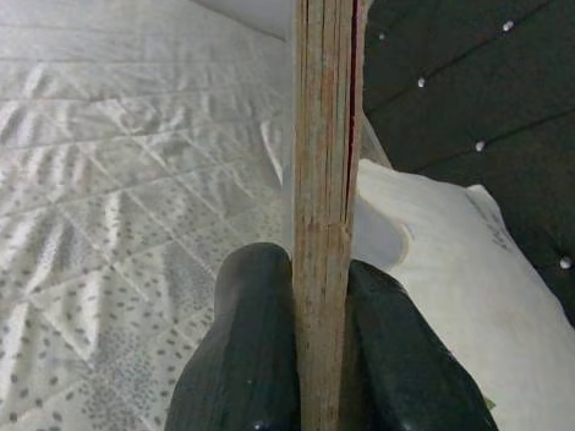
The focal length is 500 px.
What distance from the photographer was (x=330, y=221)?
0.077 metres

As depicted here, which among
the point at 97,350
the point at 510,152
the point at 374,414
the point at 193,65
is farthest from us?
the point at 193,65

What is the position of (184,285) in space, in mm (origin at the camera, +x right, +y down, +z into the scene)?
(-117, 80, 560)

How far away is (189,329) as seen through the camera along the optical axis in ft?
1.698

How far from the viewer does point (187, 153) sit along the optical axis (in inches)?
30.20

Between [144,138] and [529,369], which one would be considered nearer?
[529,369]

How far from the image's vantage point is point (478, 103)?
3.066 ft

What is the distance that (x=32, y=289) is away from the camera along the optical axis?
462 millimetres

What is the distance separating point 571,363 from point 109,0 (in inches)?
40.81

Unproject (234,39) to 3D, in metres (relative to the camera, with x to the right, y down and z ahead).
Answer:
(-0.128, -0.421, 1.225)

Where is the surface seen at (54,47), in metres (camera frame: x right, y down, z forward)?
(-0.375, -0.270, 0.810)

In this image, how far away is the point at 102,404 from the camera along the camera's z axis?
16.24 inches

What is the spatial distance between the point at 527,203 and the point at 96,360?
666 millimetres

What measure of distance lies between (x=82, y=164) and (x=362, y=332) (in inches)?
24.62

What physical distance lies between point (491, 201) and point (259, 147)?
1.304 ft

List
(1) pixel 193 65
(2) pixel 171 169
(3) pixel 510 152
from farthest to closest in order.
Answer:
(1) pixel 193 65 → (3) pixel 510 152 → (2) pixel 171 169

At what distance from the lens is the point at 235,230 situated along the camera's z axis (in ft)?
2.235

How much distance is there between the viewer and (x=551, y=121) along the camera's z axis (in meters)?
0.790

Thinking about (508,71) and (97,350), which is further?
(508,71)

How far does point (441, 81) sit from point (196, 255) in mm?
690

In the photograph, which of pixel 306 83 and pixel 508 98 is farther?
pixel 508 98

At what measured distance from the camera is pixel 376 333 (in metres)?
0.070

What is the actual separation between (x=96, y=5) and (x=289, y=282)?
3.544 ft
